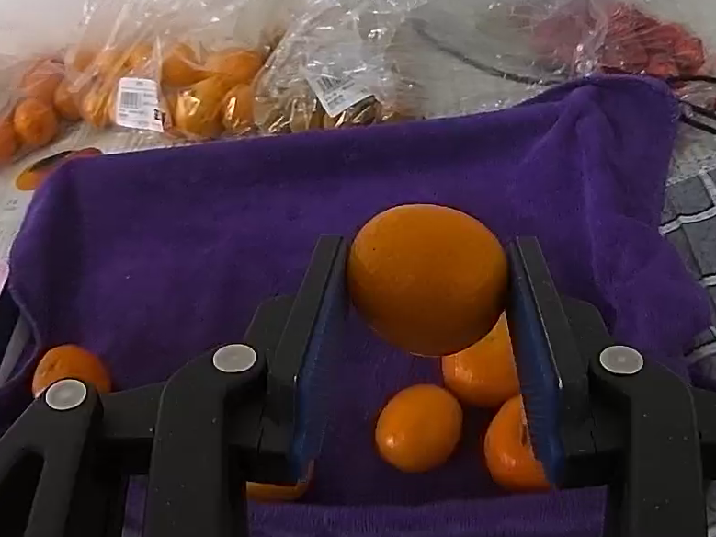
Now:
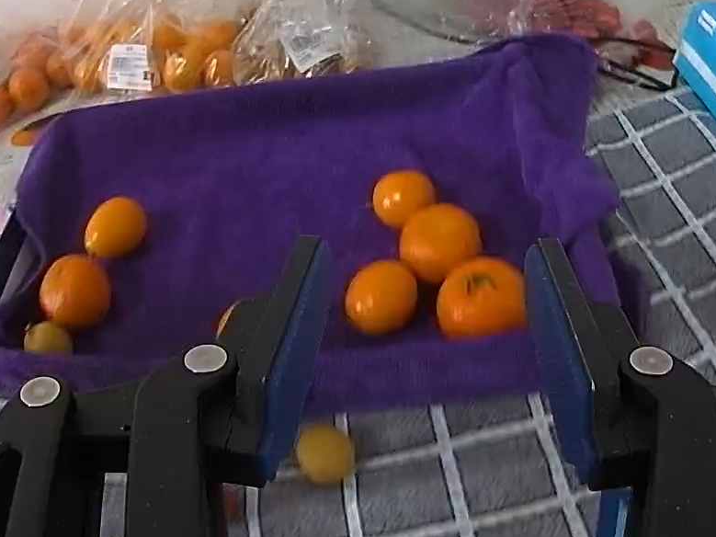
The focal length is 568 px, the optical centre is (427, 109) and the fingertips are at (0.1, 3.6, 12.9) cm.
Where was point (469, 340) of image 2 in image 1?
[521, 495]
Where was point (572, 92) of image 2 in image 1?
[649, 145]
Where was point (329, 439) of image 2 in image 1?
out of view
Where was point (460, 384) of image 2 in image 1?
[507, 535]
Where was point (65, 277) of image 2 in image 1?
[60, 365]
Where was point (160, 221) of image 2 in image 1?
[169, 294]
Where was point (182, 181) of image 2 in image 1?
[194, 248]
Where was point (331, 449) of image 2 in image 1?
out of view
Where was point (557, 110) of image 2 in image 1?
[631, 167]
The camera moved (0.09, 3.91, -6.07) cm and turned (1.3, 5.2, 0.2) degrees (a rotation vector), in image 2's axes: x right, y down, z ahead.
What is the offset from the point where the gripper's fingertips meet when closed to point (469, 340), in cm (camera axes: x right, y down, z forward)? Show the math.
In image 1: (521, 495)
Lens distortion: too large to triangulate
Estimated depth ≈ 21.1 cm
Right of the camera ≈ 1.6 cm
Down from the camera ≈ 9.1 cm
Offset = (right, down, depth) - fingertips = (1.6, 9.1, 21.1) - (0.1, 3.6, 12.9) = (1.5, 5.5, 8.2) cm
Would the fingertips close on that exact spot? no
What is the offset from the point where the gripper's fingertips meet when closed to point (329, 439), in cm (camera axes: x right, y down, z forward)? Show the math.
In image 1: out of view, so can't triangulate
Estimated depth ≈ 19.5 cm
Right of the camera ≈ -3.9 cm
Down from the camera ≈ 13.0 cm
Offset = (right, down, depth) - fingertips = (-3.9, 13.0, 19.5) - (0.1, 3.6, 12.9) = (-4.0, 9.4, 6.6) cm
Would the fingertips close on that exact spot? no
